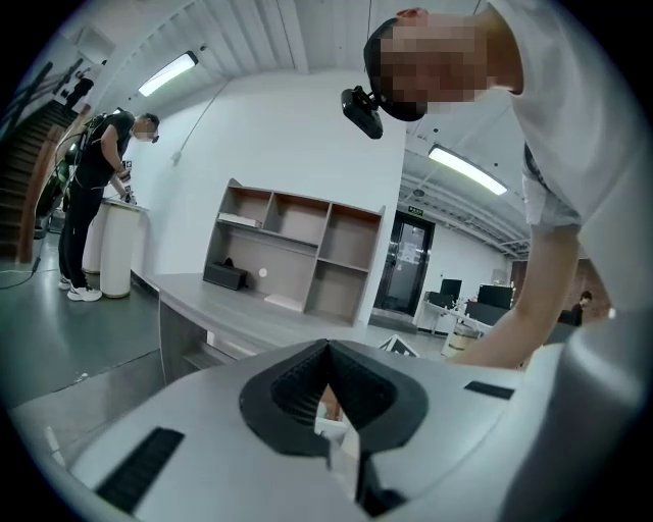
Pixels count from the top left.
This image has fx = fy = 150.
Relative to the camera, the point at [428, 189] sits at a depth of 2.358m.
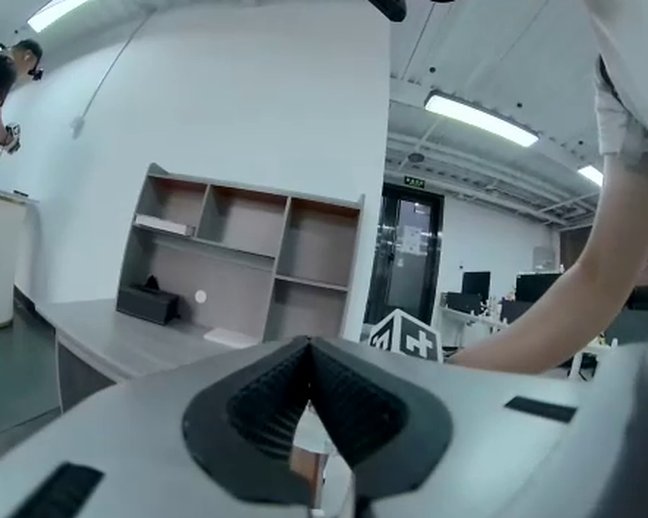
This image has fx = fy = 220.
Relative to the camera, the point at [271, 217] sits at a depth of 0.844m.
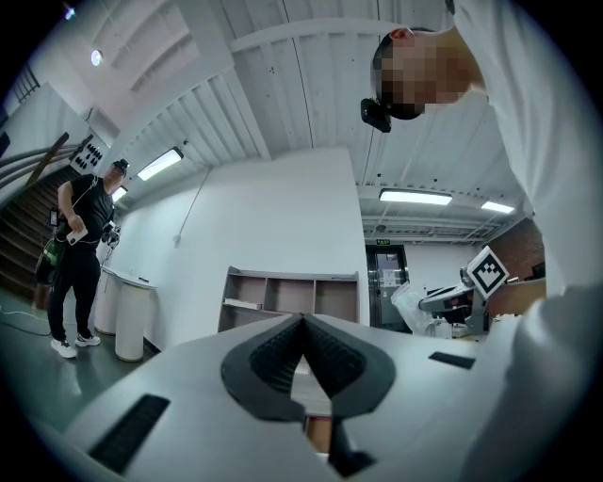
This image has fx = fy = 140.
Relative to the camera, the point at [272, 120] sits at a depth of 1.348m.
